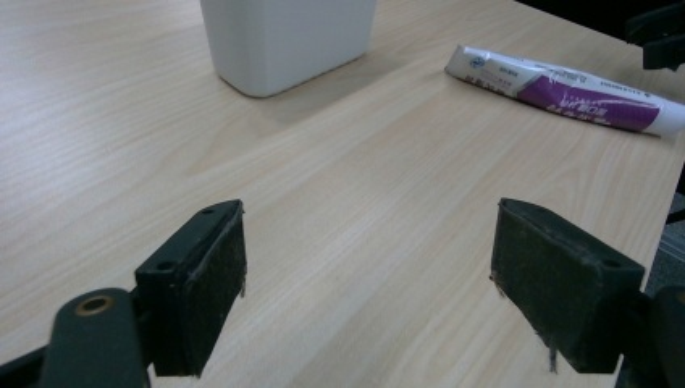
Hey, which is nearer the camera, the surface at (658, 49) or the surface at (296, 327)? surface at (296, 327)
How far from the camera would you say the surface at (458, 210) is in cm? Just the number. 22.4
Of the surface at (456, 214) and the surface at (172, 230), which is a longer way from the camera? surface at (456, 214)
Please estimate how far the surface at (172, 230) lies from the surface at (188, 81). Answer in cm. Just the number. 14.9
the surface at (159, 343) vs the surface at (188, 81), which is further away surface at (188, 81)
